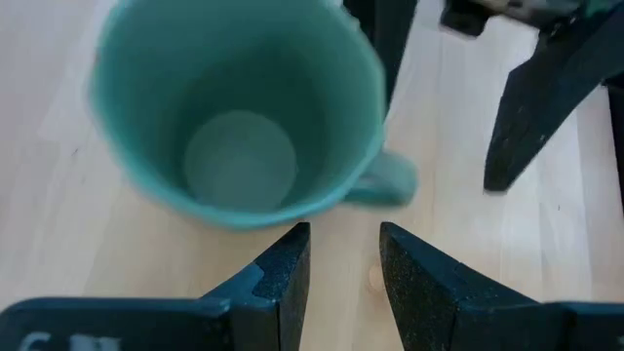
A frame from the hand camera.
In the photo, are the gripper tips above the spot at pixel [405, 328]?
yes
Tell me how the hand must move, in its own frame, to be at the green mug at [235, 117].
2.3 in left / 1.0 in up / 3.6 in forward
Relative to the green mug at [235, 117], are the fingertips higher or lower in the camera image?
lower
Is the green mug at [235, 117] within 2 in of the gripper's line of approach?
no
